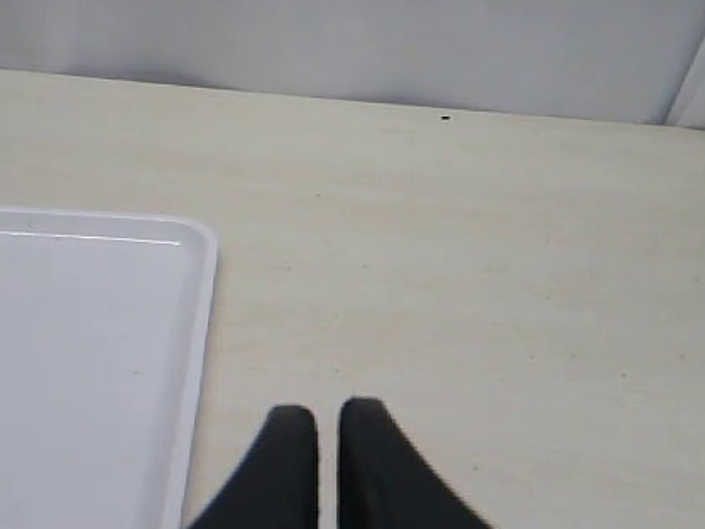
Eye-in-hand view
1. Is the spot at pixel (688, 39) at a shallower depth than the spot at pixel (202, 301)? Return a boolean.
false
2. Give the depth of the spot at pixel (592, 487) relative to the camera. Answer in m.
0.366 meters
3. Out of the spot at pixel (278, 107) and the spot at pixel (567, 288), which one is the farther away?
the spot at pixel (278, 107)
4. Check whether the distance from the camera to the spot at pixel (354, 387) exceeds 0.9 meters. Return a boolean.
false
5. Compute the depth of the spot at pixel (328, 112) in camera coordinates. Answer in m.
0.663 meters
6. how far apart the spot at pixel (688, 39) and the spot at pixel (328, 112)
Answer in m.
0.270 meters
